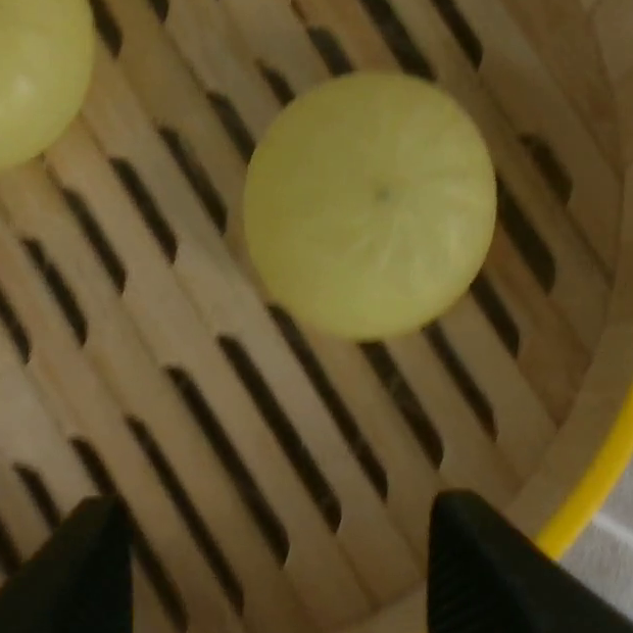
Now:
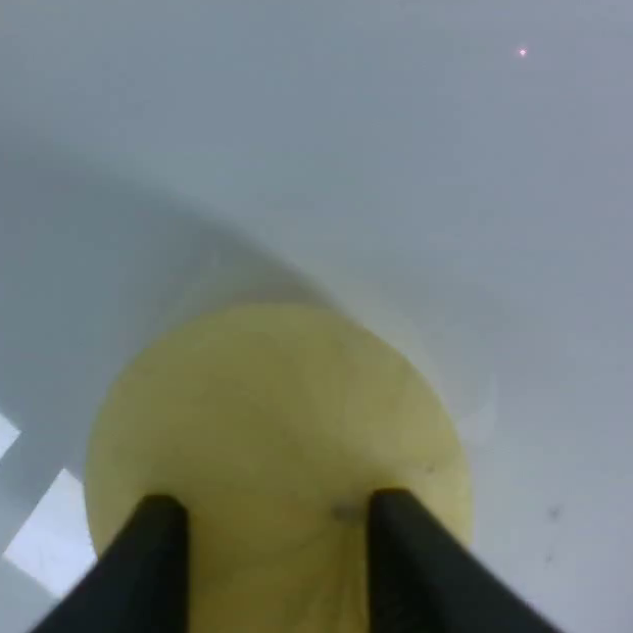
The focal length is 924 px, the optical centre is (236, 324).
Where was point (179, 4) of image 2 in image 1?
out of view
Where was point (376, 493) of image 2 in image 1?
on the gripper
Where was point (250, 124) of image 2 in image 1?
out of view
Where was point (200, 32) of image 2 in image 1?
out of view
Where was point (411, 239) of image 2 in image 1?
out of view
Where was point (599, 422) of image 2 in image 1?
out of view
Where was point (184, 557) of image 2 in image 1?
on the gripper
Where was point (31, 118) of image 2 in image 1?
out of view
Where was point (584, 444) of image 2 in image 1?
out of view
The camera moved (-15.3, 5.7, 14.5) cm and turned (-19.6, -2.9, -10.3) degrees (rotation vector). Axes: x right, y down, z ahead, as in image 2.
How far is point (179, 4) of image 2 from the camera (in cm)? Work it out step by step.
Same point in image 1: out of view, so can't triangulate
Depth by eye ≈ 13.8 cm
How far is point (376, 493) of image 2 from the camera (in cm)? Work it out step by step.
Same point in image 1: it moves with the camera, so can't triangulate
Depth by eye ≈ 11.6 cm
